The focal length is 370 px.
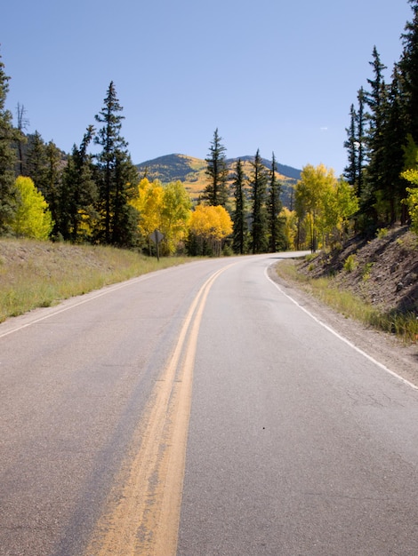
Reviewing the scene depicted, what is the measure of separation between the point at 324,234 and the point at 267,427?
3118 centimetres

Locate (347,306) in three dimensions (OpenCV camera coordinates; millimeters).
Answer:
(4743, 991, 12688)

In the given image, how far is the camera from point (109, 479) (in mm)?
2920

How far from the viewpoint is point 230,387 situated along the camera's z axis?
5.02 meters

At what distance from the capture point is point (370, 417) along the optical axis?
4227 millimetres

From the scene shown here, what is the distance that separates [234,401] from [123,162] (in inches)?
1414

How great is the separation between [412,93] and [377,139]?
4586 millimetres

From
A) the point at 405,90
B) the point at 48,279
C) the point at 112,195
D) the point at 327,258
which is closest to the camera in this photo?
the point at 48,279

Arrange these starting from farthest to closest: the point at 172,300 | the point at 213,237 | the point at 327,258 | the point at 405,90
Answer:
the point at 213,237 → the point at 327,258 → the point at 405,90 → the point at 172,300

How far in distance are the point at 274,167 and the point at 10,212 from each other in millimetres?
48725

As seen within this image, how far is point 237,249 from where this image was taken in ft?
237

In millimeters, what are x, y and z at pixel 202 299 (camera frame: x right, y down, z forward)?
(-238, 777, 13195)

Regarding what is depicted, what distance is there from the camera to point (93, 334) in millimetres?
7922

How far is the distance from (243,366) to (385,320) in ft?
19.9

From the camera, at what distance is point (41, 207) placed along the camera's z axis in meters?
40.7

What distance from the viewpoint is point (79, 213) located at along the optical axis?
3691cm

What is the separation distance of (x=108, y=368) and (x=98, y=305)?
6.74 m

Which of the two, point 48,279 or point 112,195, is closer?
point 48,279

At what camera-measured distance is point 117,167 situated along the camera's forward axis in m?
36.6

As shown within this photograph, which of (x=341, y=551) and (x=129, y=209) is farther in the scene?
(x=129, y=209)

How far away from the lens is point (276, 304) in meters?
13.1

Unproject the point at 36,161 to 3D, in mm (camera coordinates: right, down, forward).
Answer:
(-21894, -14879, 47062)

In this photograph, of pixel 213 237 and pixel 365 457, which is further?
pixel 213 237
